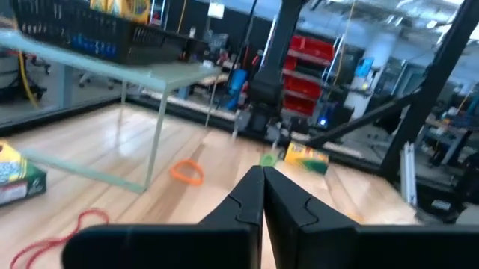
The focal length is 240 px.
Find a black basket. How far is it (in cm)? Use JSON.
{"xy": [60, 22], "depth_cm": 26.8}
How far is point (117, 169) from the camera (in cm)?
35.4
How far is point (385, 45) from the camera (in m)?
3.56
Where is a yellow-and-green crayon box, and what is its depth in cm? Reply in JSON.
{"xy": [304, 157], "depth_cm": 55.1}
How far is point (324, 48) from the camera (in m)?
3.71
